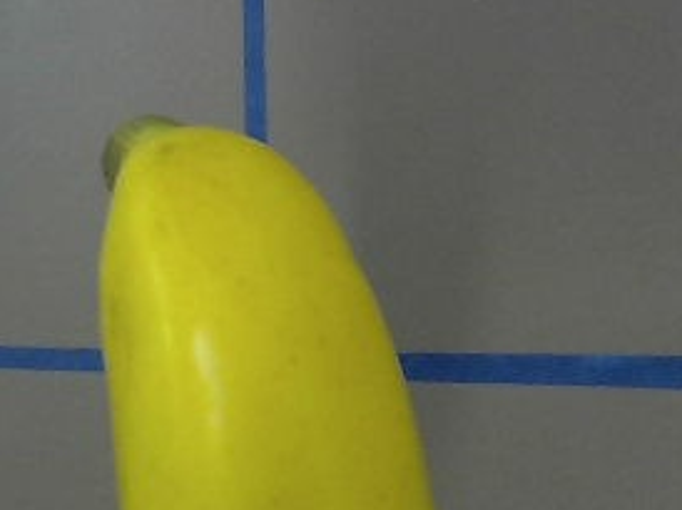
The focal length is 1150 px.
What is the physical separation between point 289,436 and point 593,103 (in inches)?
10.51

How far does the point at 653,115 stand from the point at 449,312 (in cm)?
9.1

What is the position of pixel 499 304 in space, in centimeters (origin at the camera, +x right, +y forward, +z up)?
(5.1, 38.8, -1.6)

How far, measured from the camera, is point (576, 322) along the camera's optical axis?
376 mm

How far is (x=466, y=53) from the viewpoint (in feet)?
1.310

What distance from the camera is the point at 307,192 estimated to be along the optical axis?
164 mm

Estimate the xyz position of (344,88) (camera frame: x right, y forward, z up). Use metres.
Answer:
(0.001, 0.421, 0.061)

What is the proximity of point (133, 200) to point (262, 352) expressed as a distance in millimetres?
34

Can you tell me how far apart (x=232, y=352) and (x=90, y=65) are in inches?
14.50

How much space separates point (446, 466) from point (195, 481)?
0.268 m

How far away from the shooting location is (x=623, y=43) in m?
0.374

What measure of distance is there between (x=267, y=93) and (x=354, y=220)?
0.206 ft

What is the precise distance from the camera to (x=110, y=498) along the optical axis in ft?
1.513

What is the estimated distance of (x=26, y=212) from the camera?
0.495 meters

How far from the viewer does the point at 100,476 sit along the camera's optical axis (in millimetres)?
464

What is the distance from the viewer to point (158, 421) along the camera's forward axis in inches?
5.47

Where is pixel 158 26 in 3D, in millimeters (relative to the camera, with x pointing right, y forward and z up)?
(-75, 466, 95)

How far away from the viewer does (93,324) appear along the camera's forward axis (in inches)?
18.58
